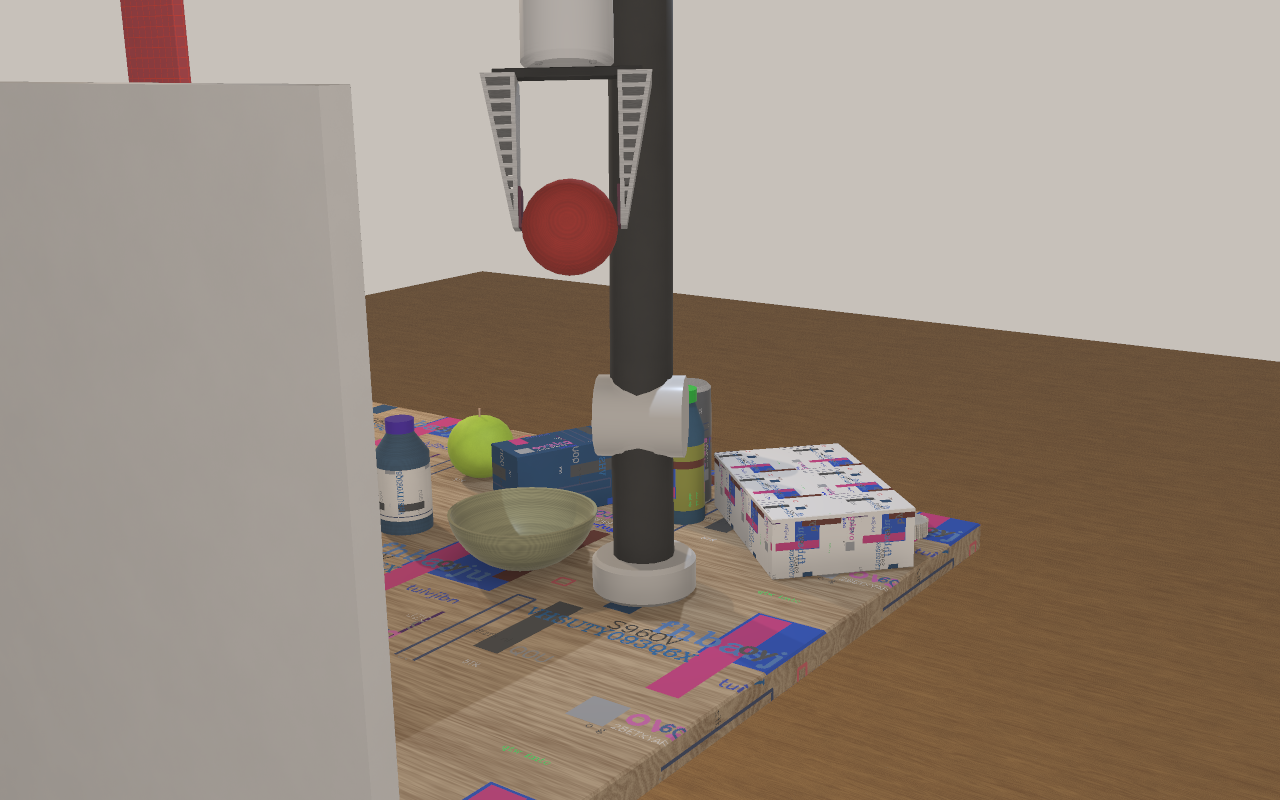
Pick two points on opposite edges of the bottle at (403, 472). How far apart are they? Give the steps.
Real size ≈ 12.5 cm
Opposite edges: (400, 415), (407, 534)
Apparent size = √((407 - 400)² + (534 - 415)²) = 119 px
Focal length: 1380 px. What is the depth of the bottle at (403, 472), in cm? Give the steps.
Depth = focal length × real size / apparent size = 1380 × 12.5 / 119 = 145.0 cm
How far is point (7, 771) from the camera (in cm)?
100.4
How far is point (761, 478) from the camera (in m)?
1.399
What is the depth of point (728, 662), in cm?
112.7
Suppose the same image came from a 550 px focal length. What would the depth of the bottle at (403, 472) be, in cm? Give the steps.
Depth = focal length × real size / apparent size = 550 × 12.5 / 119 = 57.8 cm
